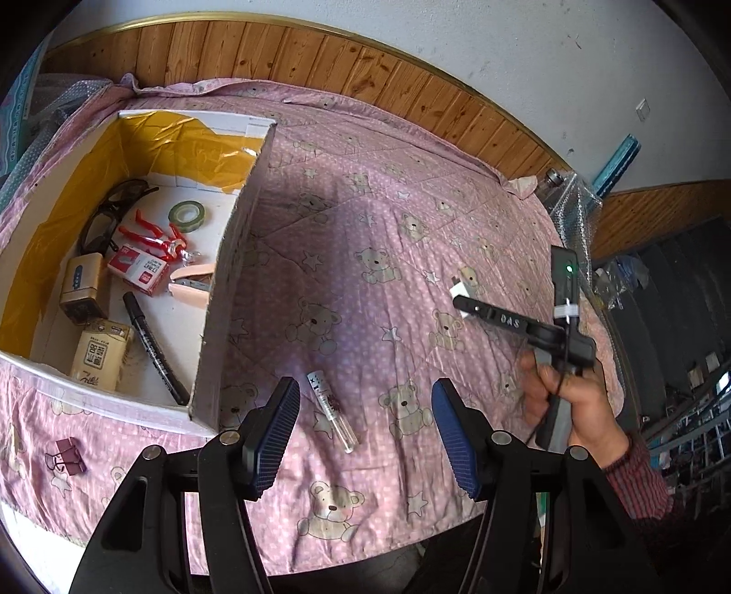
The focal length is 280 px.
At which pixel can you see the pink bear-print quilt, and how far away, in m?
(365,219), 0.409 m

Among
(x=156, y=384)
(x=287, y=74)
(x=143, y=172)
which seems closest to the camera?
(x=156, y=384)

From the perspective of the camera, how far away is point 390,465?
0.23m

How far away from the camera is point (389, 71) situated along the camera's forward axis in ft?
1.61

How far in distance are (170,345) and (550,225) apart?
1.02m

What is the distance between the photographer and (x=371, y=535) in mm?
197

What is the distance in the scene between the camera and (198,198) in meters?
0.30

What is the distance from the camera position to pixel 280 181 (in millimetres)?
378

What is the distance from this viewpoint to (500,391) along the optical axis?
0.34m

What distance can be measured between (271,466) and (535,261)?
0.73 metres

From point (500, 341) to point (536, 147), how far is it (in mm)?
761

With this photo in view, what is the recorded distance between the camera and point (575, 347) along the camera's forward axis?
0.670 ft

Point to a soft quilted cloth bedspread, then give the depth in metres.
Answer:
[411, 255], 0.409 metres

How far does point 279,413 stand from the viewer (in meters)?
0.09

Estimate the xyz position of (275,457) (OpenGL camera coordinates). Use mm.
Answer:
(-30, -49, -81)

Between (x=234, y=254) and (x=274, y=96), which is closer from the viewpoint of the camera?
(x=234, y=254)

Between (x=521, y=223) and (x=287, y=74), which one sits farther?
(x=521, y=223)

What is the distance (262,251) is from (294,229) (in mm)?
58

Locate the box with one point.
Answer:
[228, 292]

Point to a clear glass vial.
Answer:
(333, 411)

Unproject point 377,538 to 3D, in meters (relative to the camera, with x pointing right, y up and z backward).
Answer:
(0.011, -0.213, -0.198)
